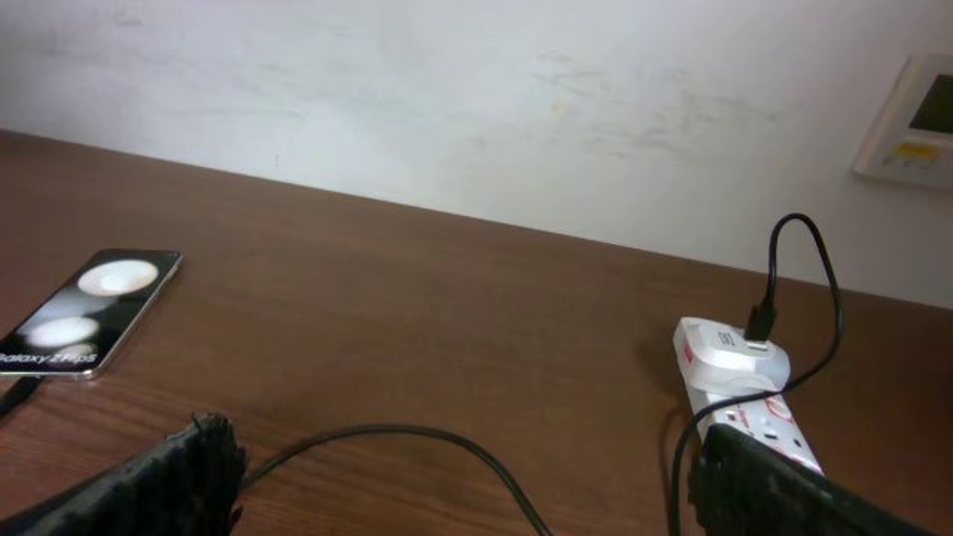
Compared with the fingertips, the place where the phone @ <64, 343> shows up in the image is higher.
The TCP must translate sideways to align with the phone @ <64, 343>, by 0.29 m to the left.
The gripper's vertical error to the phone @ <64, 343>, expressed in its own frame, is 0.12 m down.
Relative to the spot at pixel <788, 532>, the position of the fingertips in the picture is higher.
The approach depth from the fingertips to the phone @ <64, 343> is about 0.21 m.
